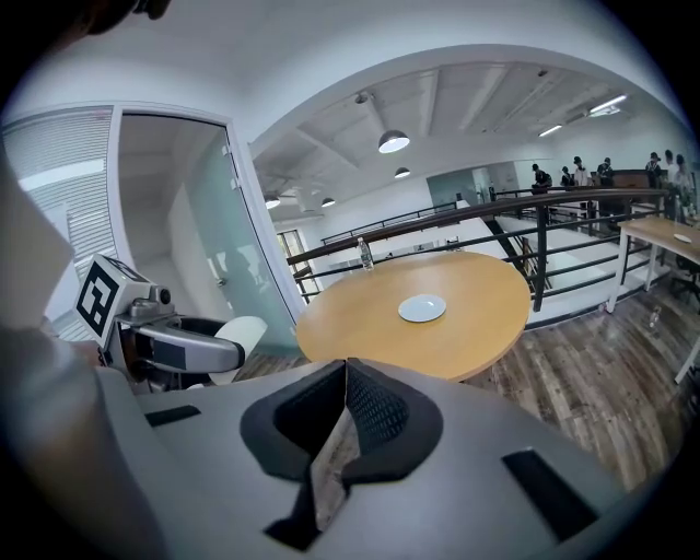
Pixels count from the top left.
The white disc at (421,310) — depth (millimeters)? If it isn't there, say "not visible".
Its depth is about 503 millimeters.
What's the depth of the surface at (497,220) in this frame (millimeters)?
4774 millimeters.
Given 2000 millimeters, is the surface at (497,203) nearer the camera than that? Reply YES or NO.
YES
